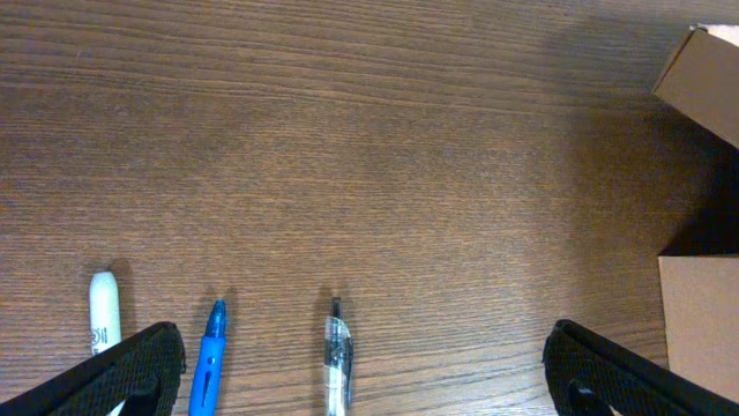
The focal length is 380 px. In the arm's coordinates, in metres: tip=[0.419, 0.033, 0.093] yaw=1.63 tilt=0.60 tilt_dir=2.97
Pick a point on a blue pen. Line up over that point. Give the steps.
Blue pen: at (206, 381)
Going straight down, the gripper lands at: (337, 297)
Gap right in the image: about -0.060 m
Gap up in the image: about -0.036 m
Image right, in the arm's axes = (cos(yaw), sin(yaw)) = (cos(1.63), sin(1.63)) = (-0.059, 0.998)
Image up, in the arm's axes = (-sin(yaw), cos(yaw)) = (-0.998, -0.059)
Move = gap right * image right + gap up * image up = -0.060 * (-0.059, 0.998) + (-0.036) * (-0.998, -0.059) = (0.039, -0.058) m
Target = tip + move = (0.419, 0.033) + (0.039, -0.058) = (0.458, -0.025) m
Distance to move = sqrt(0.039^2 + (-0.058)^2) = 0.070 m
Lined up to begin with (within 0.02 m)? 0.070 >= 0.02, so no
